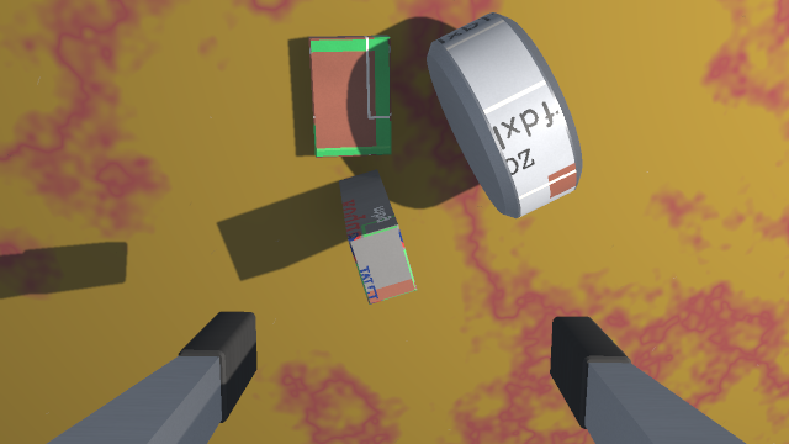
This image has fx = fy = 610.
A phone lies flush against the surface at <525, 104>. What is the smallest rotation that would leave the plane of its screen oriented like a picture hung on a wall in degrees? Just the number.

73

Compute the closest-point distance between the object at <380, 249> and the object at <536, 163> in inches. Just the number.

1.7

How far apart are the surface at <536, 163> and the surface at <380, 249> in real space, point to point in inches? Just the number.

2.7

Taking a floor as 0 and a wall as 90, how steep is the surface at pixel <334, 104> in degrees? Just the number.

0

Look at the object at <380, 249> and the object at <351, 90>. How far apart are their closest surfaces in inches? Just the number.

0.4

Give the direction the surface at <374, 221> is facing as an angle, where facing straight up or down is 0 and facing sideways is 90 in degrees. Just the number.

90

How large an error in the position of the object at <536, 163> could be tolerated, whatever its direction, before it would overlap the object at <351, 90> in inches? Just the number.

0.7

